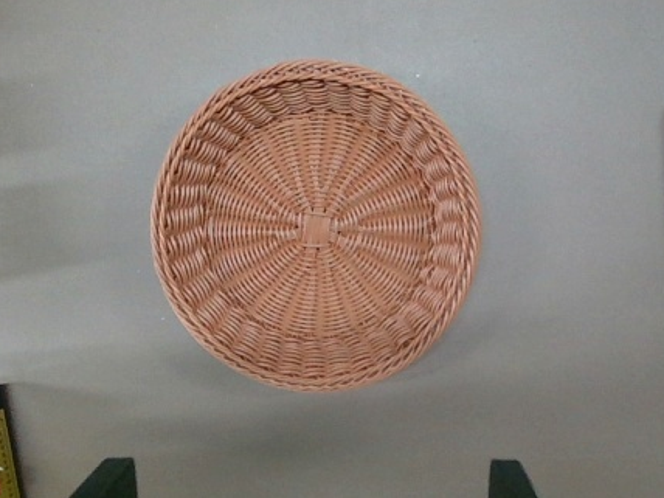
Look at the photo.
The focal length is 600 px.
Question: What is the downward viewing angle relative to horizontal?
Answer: Roughly 84 deg.

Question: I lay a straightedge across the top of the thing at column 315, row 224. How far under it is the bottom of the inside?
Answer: Roughly 42 mm.

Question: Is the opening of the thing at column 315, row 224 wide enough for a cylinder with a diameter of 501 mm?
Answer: No.

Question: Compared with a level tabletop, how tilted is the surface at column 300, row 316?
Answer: Roughly 4 deg.

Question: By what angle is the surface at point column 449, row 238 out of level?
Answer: Roughly 53 deg.

